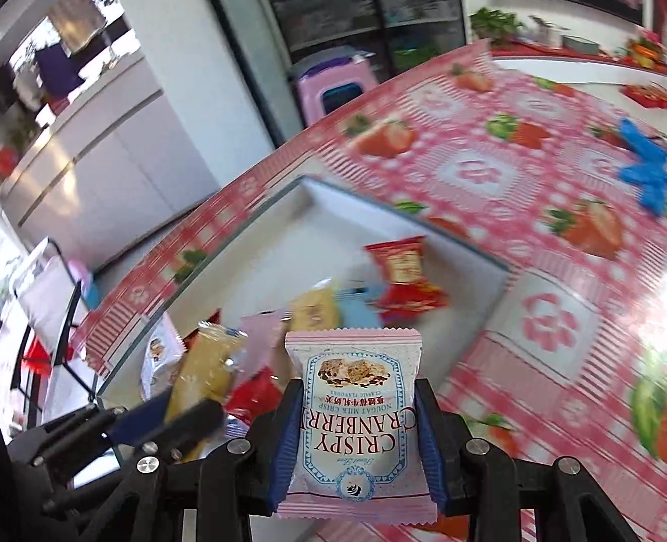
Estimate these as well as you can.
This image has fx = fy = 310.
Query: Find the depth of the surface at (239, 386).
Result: 0.187 metres
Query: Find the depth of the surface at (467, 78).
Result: 0.417 metres
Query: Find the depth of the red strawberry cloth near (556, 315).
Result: 0.178 metres
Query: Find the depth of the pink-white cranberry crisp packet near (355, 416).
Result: 0.098 metres
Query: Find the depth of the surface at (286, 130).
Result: 1.098 metres
